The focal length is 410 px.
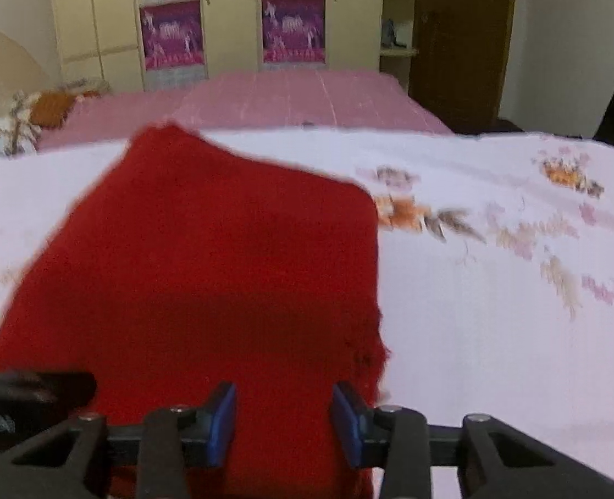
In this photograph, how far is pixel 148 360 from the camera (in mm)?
150

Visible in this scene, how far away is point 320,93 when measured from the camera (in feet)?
5.024

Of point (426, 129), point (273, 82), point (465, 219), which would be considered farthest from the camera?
point (273, 82)

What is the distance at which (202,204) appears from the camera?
22.9 centimetres

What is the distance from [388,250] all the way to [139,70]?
2544 mm

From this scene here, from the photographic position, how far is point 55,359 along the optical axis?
162 mm

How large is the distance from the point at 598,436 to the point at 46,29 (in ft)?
9.357

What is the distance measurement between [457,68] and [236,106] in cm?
224.1

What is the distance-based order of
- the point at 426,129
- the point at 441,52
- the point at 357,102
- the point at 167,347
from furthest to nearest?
1. the point at 441,52
2. the point at 357,102
3. the point at 426,129
4. the point at 167,347

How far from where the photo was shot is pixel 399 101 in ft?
4.870

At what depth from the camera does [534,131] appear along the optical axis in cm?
274.6

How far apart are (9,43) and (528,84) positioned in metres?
3.455

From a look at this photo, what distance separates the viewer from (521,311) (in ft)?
0.784

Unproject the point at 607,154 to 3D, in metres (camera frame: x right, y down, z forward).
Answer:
(0.417, -0.145, 0.446)

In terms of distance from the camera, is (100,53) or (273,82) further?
(100,53)

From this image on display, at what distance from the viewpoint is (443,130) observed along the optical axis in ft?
3.981

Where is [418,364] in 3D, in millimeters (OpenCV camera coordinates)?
(61, 61, 210)

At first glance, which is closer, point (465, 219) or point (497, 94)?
point (465, 219)

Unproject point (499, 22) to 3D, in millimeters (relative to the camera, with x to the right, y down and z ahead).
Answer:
(1513, -1826, 2605)

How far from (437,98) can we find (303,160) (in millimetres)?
2973

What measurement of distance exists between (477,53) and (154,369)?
3.379 meters

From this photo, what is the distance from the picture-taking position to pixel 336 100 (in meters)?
1.445

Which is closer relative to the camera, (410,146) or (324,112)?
(410,146)
